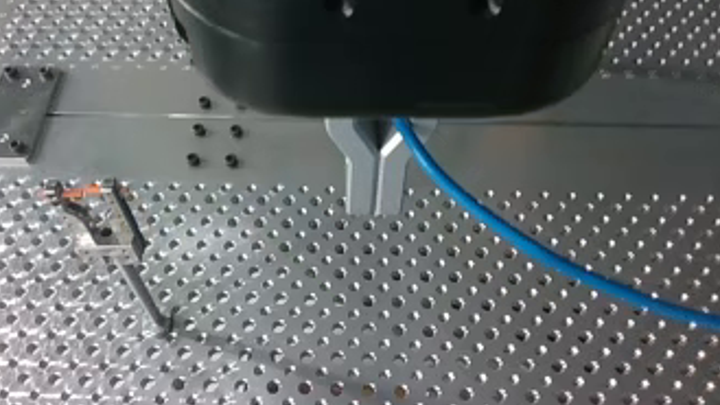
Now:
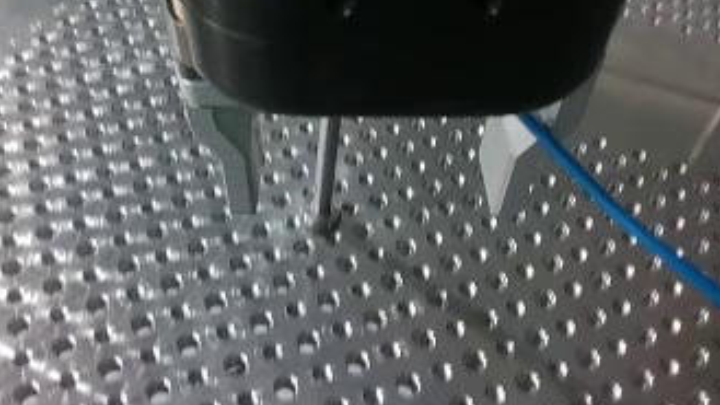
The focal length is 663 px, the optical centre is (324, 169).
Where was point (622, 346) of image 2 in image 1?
[355, 345]
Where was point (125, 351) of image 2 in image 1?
out of view
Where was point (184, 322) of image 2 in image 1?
out of view
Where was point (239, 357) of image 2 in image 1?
out of view
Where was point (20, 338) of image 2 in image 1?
out of view
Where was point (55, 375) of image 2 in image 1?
out of view
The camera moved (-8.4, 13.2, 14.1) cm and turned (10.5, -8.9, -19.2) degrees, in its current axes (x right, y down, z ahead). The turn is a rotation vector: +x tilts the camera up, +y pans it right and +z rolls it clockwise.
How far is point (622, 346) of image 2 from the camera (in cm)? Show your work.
Match in image 1: (355, 345)
Lens distortion: small
Without the rotation = (355, 345) rotated by (-10.5, 8.9, 19.2) degrees = (377, 503)
Disparity in x = 377 - 622 = -245 px
Pixels from centre = 377 - 324 = 53 px
Depth = (focal length · move right - pixels from centre · move ahead) / disparity = (663 · (-8.4) - 53 · 14.1) / (-245) = (-5569.2 - 747.3) / (-245) = -6316.5 / (-245) = 25.8 cm
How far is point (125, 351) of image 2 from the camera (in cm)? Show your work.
Match in image 1: out of view, so can't triangulate
Estimated depth ≈ 24.6 cm
